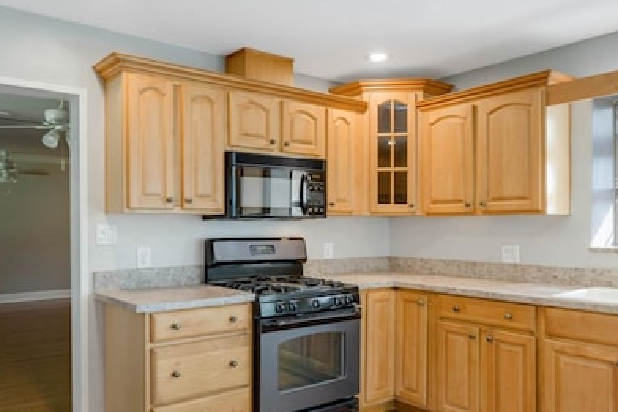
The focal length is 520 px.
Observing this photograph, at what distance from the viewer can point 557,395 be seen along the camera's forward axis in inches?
107

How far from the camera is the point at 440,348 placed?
10.8 feet

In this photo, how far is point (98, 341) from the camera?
3.03m

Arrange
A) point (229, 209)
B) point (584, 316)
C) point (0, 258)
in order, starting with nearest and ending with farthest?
1. point (584, 316)
2. point (229, 209)
3. point (0, 258)

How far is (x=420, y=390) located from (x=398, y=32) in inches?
90.4

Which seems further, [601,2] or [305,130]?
[305,130]

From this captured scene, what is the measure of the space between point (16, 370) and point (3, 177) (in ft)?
12.7

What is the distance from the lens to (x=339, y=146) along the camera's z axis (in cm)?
382

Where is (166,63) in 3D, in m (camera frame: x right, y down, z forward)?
(-0.81, -0.80, 2.98)

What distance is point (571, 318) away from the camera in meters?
2.67

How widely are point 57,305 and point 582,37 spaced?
8.39 m

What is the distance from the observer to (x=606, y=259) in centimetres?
314

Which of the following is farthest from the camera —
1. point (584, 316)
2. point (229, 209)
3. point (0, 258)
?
point (0, 258)

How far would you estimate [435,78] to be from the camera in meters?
4.19

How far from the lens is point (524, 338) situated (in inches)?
112

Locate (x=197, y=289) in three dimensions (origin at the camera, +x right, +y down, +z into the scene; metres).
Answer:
(-0.67, 0.51, 3.11)

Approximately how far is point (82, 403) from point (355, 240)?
230 centimetres

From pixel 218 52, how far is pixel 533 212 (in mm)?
2285

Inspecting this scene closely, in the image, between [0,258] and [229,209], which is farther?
[0,258]

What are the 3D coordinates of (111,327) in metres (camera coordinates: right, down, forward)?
(-1.13, 0.70, 2.93)

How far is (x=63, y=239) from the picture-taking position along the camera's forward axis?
9.54 meters

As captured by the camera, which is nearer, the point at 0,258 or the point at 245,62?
the point at 245,62

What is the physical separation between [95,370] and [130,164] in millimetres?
1236
